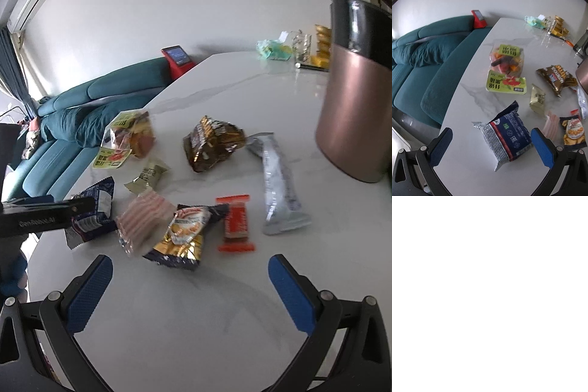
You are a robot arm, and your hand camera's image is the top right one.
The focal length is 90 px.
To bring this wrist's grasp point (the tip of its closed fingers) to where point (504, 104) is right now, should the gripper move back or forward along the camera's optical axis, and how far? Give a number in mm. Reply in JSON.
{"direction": "forward", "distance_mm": 38}

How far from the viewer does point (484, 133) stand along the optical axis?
4.32 inches

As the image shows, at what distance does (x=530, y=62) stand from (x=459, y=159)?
289mm

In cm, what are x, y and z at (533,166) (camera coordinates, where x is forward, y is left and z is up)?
(11.1, -7.4, -11.4)

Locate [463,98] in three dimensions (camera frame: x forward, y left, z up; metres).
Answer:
(0.170, 0.049, -0.001)

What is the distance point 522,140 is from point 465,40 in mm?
638

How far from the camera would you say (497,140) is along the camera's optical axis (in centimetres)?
10.2

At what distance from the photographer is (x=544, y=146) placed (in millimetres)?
66

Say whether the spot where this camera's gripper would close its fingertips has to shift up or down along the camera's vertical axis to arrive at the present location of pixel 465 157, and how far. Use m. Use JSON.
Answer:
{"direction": "down", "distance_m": 0.053}

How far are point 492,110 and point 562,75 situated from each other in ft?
0.599

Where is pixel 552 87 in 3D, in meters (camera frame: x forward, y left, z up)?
(0.181, -0.146, 0.027)

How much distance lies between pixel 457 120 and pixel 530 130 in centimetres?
12.9

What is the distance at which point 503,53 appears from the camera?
15.2 cm

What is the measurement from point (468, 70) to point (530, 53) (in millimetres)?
215

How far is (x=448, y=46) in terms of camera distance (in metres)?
0.657

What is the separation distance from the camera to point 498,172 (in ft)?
0.355

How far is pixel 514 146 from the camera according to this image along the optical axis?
99mm

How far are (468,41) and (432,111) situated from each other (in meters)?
0.485

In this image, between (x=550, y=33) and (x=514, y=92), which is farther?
(x=550, y=33)

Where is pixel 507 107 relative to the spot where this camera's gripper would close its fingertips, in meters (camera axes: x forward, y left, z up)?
(0.004, -0.025, 0.025)

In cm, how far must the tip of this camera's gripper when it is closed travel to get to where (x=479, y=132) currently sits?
2.6

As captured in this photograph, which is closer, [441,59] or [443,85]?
[443,85]

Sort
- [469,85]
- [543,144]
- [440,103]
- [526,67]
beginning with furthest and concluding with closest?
[440,103] > [526,67] > [469,85] > [543,144]

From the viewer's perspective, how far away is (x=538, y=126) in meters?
0.148

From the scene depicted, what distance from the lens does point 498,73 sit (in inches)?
6.20

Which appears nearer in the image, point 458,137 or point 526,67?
point 458,137

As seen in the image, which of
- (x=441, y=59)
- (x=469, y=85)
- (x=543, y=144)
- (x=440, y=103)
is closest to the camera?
(x=543, y=144)
